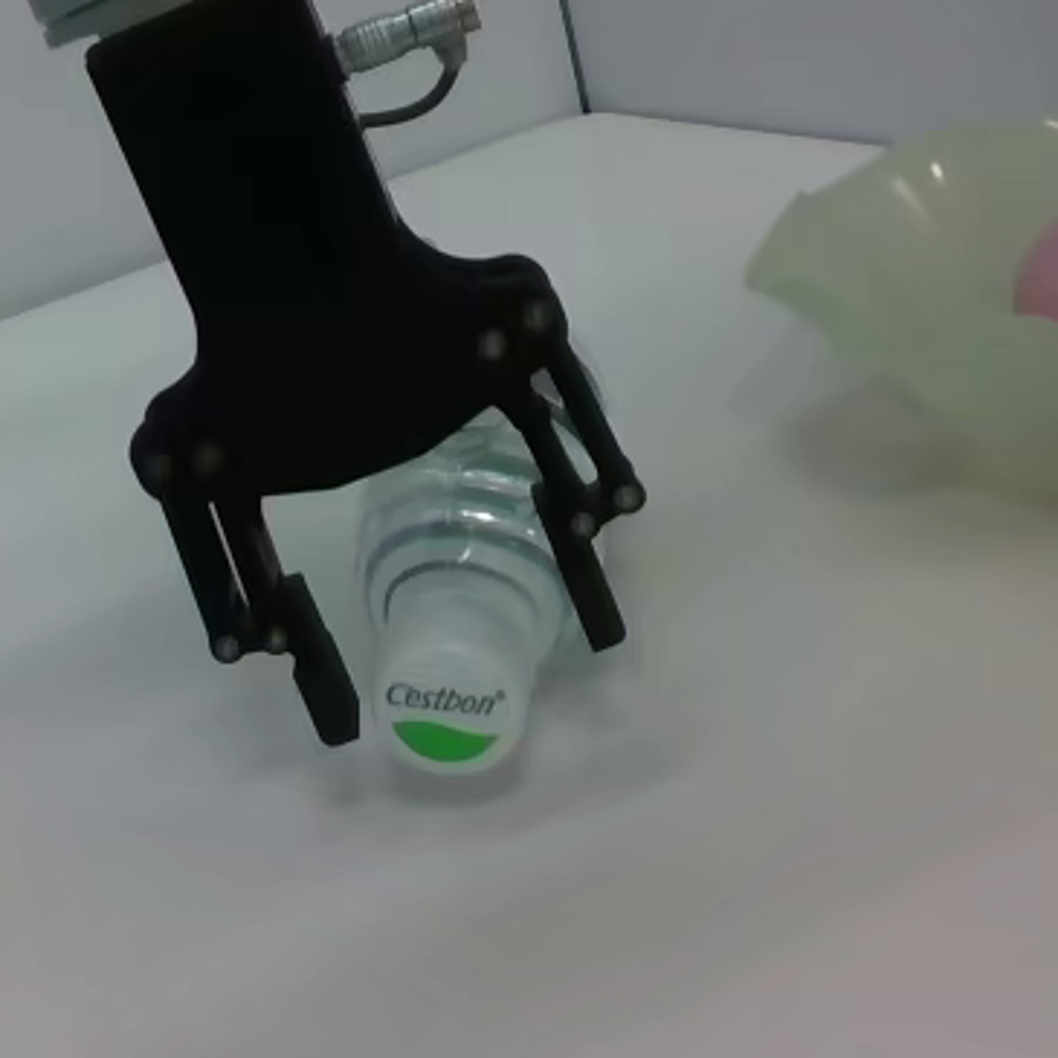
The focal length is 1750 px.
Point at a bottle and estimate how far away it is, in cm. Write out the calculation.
Position in the image: (459, 595)
Edges: (366, 611), (562, 588)
Apparent span = √((562 - 366)² + (611 - 588)²) = 197 px
True span ≈ 4.4 cm
Depth = focal length × true span / apparent span = 1750 × 4.4 / 197 = 39.1 cm
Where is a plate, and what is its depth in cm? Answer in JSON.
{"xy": [908, 291], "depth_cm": 51.9}
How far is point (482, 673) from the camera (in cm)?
35.3
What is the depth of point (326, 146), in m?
0.318
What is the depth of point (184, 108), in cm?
31.6
